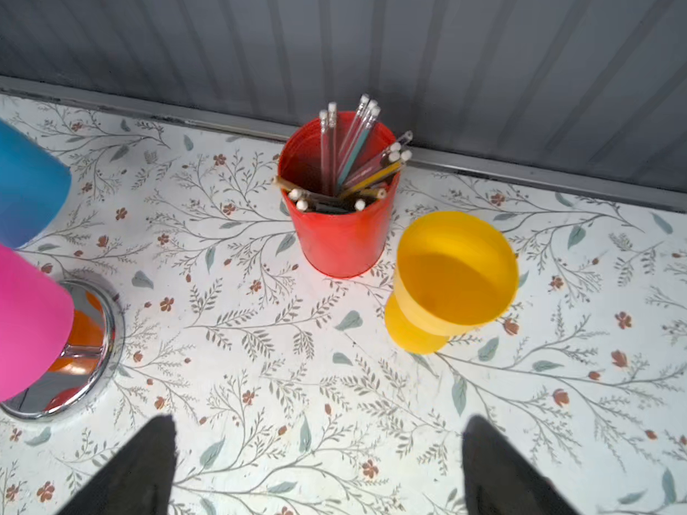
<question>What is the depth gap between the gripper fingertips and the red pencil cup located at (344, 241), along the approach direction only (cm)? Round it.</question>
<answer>24</answer>
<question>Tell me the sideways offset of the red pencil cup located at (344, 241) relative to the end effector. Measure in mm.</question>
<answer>26 right</answer>
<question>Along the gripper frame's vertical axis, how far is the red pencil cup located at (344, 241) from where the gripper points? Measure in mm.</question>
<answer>79 down</answer>
